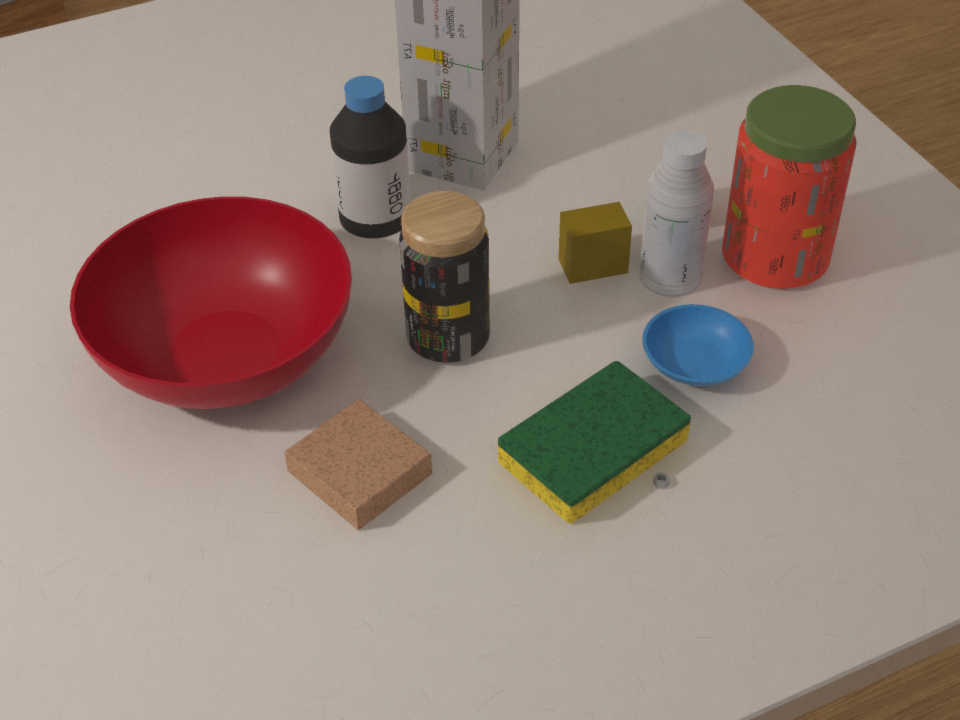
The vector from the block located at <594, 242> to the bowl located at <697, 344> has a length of 111 millimetres.
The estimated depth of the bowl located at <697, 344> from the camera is 1012 millimetres.
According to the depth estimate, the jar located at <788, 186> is 982 millimetres from the camera.
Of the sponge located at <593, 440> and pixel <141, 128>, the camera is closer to the sponge located at <593, 440>.
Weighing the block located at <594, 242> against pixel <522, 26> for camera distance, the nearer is the block located at <594, 242>.
